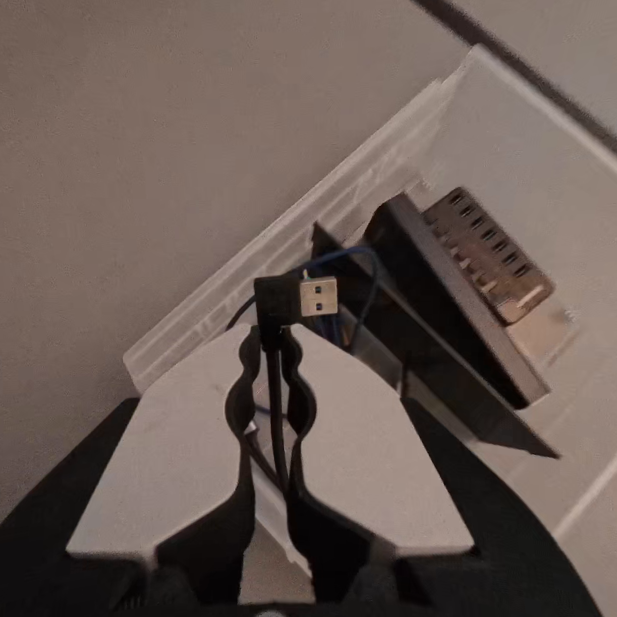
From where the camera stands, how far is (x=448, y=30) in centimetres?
41.5

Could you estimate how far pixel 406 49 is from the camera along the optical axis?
40.4 centimetres

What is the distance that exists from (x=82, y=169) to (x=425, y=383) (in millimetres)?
323

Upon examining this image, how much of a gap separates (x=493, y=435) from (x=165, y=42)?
41.9 cm

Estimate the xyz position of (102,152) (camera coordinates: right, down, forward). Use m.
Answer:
(-0.173, -0.126, 0.341)

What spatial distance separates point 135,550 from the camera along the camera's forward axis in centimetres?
5.8

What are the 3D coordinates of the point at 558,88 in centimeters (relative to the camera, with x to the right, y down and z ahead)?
(21.9, -19.1, 41.0)

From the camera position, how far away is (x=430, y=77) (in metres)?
0.398

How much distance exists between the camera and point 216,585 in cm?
24.8

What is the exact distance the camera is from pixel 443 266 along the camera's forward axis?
287 mm

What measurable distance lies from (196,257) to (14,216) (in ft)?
0.487

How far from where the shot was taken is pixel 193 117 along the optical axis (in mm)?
360

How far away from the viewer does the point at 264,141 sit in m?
0.362

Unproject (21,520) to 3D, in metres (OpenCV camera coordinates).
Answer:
(-0.049, 0.036, 0.061)

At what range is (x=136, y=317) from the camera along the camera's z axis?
30.5cm

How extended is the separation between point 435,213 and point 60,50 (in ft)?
1.137
